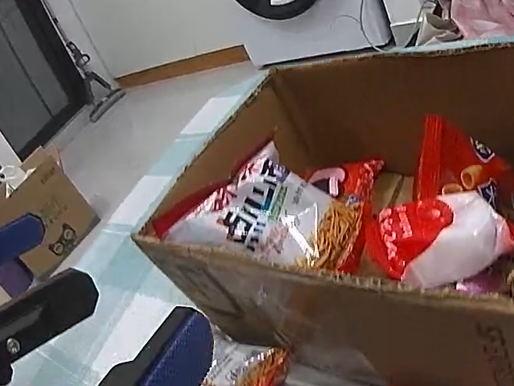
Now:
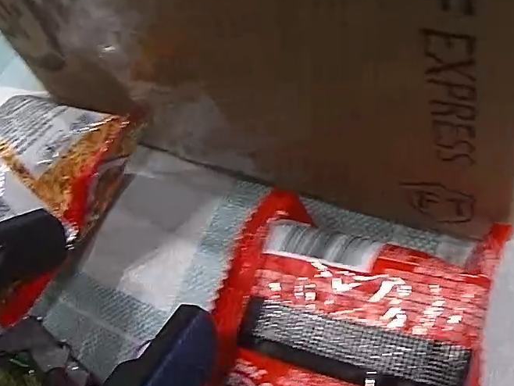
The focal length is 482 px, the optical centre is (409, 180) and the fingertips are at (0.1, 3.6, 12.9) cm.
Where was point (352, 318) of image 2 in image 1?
out of view
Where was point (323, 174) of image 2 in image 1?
[422, 385]
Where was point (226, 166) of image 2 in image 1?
[366, 381]
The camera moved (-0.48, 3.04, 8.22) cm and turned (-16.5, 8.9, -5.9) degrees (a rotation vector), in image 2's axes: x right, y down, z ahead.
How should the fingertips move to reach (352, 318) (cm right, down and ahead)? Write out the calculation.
Match in image 1: out of view, so can't triangulate
Estimated depth ≈ 9.6 cm
Right of the camera = (x − centre x) × depth / focal length = (352 − 409) × 9.6 / 482 = -1.1 cm
Down from the camera = (y − centre y) × depth / focal length = (318 − 180) × 9.6 / 482 = 2.7 cm
From the fingertips = (right, down, depth) − fingertips = (-1.1, 2.7, 9.6) − (0.1, 3.6, 12.9) = (-1.2, -0.9, -3.3) cm
Between the fingers? maybe
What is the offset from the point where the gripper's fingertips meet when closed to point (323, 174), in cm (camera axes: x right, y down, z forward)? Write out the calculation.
Match in image 1: (422, 385)
Lens distortion: too large to triangulate
Estimated depth ≈ 11.4 cm
Right of the camera = (x − centre x) × depth / focal length = (323 − 409) × 11.4 / 482 = -2.0 cm
Down from the camera = (y − centre y) × depth / focal length = (174 − 180) × 11.4 / 482 = -0.1 cm
From the fingertips = (right, down, depth) − fingertips = (-2.0, -0.1, 11.4) − (0.1, 3.6, 12.9) = (-2.1, -3.7, -1.5) cm
Between the fingers? no
